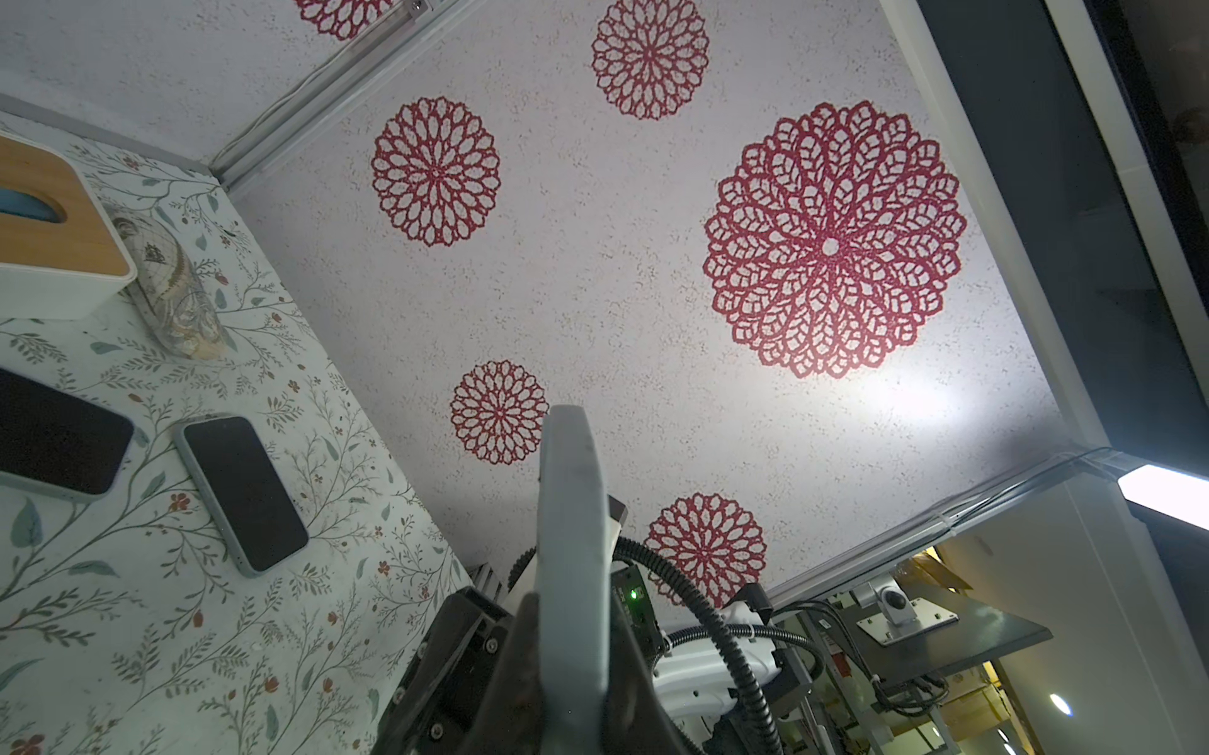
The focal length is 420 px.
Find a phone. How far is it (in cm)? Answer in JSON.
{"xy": [241, 489], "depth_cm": 40.7}
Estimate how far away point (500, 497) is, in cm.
73.5
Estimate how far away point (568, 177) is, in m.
0.65
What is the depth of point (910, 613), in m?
0.66
